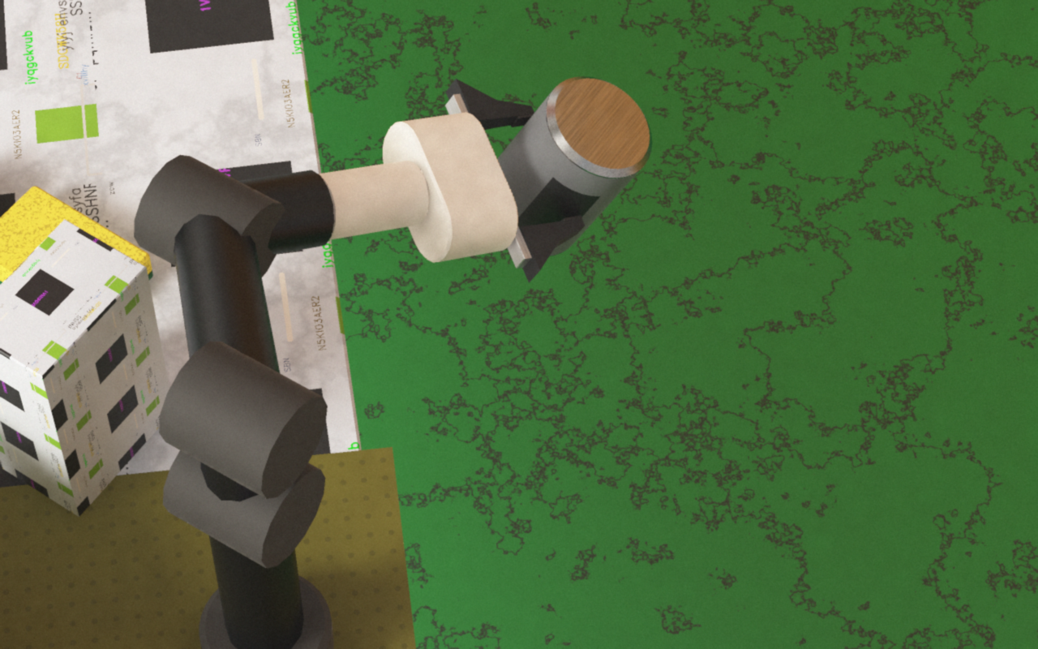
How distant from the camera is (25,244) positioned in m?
1.663

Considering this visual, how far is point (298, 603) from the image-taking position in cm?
145.8

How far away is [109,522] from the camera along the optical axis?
1571mm

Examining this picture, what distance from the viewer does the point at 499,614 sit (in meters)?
2.358

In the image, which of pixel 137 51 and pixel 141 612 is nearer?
pixel 141 612

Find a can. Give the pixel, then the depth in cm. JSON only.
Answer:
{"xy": [576, 153], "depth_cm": 152.4}

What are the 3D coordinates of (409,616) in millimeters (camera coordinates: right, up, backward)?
(-68, -181, -1536)

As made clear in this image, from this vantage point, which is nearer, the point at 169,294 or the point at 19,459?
the point at 19,459

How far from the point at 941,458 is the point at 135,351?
1.150 metres

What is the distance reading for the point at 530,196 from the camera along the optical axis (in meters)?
1.565

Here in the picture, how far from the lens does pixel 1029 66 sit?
2.752 metres

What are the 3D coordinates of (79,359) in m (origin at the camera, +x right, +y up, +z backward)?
(-0.260, -0.021, -1.468)

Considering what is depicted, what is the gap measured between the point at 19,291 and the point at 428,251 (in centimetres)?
24.8

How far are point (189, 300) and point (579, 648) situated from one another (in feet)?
3.425

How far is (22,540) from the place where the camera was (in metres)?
1.563

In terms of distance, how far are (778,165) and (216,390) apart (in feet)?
4.795

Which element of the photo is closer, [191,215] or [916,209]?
[191,215]

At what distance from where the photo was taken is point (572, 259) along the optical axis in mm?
2595
